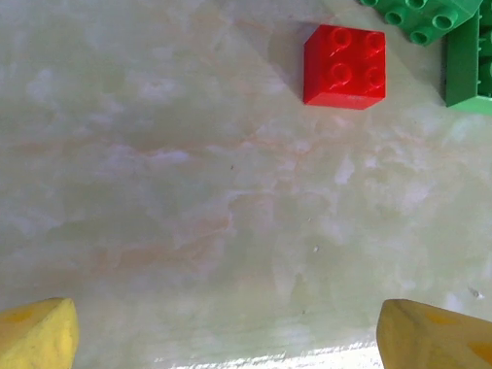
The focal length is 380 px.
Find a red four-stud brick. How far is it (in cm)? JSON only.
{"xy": [345, 67], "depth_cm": 16.2}
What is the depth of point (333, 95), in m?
0.168
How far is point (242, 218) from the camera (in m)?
0.173
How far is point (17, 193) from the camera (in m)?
0.160
